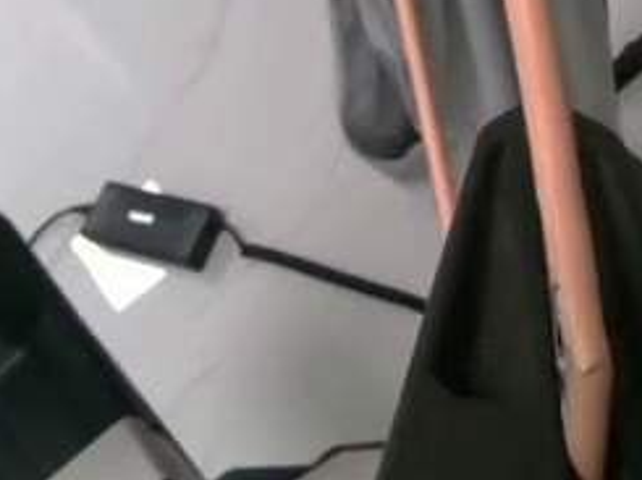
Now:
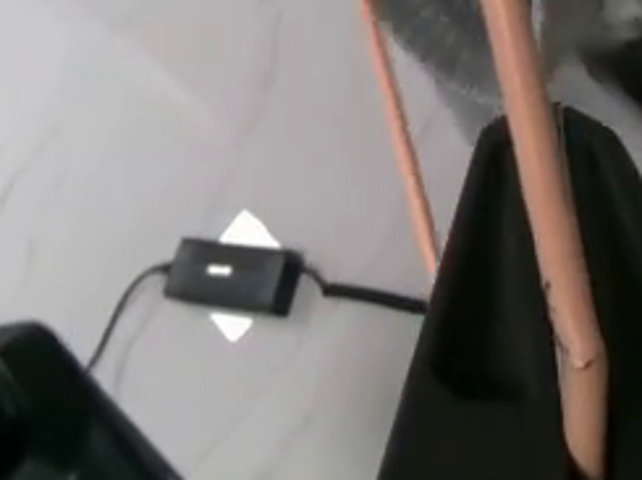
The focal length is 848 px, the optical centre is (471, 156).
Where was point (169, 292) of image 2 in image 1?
[86, 233]
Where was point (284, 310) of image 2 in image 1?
[199, 264]
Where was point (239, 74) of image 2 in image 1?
[184, 34]
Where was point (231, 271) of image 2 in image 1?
[153, 220]
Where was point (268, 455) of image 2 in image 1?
[164, 402]
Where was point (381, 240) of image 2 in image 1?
[305, 209]
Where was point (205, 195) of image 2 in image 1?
[130, 147]
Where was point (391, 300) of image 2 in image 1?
[307, 266]
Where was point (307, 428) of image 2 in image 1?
[207, 380]
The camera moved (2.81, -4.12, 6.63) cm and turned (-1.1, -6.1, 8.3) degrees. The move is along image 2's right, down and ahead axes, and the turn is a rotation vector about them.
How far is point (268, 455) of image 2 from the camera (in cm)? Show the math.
Same point in image 1: (164, 402)
Lens distortion: small
Without the rotation = (164, 402) rotated by (1.1, 6.1, -8.3) degrees = (299, 411)
Shift in y = 411 − 455 = -44 px
Pixels from centre = 411 − 156 = 255 px
Depth = (focal length × move down − pixels from centre × move ahead) / shift = (848 × (-4.12) − 255 × 6.63) / (-44) = (-3493.76 − 1690.65) / (-44) = -5184.41 / (-44) = 117.8 cm
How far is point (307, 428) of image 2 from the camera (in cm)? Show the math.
Same point in image 1: (207, 380)
Lens distortion: small
Without the rotation = (207, 380) rotated by (1.1, 6.1, -8.3) degrees = (336, 386)
Shift in y = 386 − 428 = -42 px
Pixels from centre = 386 − 156 = 230 px
Depth = (focal length × move down − pixels from centre × move ahead) / shift = (848 × (-4.12) − 230 × 6.63) / (-42) = (-3493.76 − 1524.9) / (-42) = -5018.66 / (-42) = 119.5 cm
